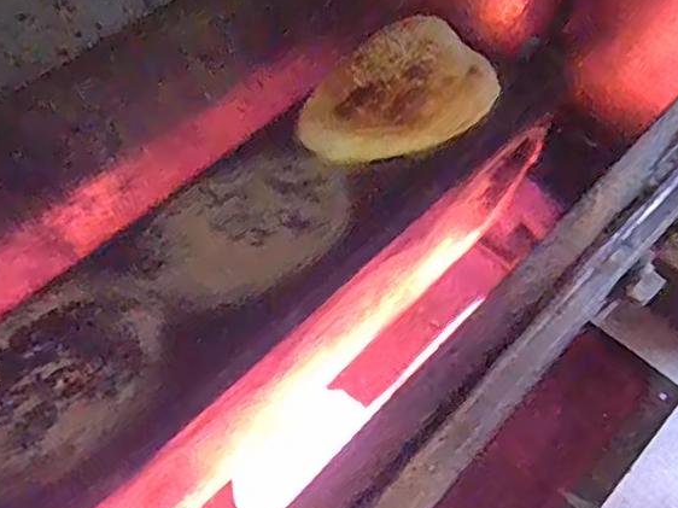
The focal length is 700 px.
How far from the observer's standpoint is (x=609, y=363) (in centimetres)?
64.5

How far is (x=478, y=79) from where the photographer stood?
0.482 metres

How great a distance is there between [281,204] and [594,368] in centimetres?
35.6

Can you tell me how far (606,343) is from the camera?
651mm

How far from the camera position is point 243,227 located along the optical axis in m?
0.464

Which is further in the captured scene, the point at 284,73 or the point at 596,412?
the point at 596,412

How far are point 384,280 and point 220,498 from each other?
0.945 ft

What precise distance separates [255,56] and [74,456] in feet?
1.019

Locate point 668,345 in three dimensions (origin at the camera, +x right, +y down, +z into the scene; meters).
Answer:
(0.622, 0.173, 1.300)

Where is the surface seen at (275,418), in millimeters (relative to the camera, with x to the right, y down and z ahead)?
(-59, 154, 656)

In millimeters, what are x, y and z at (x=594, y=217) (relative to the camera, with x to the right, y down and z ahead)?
(216, -31, 585)

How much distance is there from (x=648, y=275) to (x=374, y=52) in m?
0.358

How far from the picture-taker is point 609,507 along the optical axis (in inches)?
45.81

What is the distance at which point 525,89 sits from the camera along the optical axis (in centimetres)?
66.1

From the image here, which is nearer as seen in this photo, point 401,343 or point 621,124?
point 621,124

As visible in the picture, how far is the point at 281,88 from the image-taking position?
54.4 cm

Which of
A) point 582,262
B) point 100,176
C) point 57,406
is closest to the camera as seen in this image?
point 57,406

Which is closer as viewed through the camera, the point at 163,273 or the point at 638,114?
the point at 163,273

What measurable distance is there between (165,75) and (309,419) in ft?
1.112

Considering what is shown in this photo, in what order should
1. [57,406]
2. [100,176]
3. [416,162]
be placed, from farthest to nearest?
[100,176] > [416,162] > [57,406]

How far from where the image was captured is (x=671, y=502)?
3.798ft

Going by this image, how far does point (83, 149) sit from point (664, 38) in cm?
44.0

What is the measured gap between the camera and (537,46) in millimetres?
623
